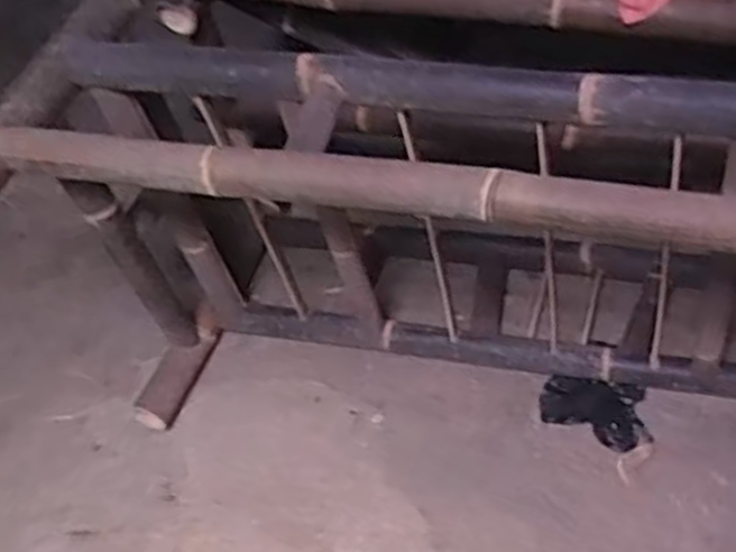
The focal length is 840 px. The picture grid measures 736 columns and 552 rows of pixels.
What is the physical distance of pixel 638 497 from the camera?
1.58 metres

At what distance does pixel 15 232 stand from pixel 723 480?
189.5cm

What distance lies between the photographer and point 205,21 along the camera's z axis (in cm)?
190.4

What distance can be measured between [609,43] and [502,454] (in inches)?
32.40

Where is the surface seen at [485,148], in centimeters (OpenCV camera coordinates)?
(24.8, -25.6, 177.3)

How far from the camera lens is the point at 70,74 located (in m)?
1.51

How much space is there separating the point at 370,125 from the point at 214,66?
0.48 metres

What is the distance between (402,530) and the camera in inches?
64.96

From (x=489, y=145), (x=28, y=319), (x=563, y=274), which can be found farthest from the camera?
(x=28, y=319)

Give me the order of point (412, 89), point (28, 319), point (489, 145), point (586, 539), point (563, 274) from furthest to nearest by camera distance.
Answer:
1. point (28, 319)
2. point (563, 274)
3. point (489, 145)
4. point (586, 539)
5. point (412, 89)

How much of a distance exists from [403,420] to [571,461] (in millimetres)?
381

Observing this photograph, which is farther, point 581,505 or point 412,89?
point 581,505

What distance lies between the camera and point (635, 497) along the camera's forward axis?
1579 mm

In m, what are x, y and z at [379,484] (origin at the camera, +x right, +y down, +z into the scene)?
(0.027, 0.435, 1.729)

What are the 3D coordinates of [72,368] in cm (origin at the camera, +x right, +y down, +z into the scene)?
(-70.5, 23.6, 215.6)

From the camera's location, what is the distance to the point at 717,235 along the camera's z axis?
1.05 m

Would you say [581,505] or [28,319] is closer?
[581,505]

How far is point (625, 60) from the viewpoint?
155.8 centimetres

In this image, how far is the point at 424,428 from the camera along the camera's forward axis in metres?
1.80

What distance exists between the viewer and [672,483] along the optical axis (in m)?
1.58

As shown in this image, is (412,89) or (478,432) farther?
(478,432)

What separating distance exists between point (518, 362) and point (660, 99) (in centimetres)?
75.5

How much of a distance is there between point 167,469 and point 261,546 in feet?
1.06
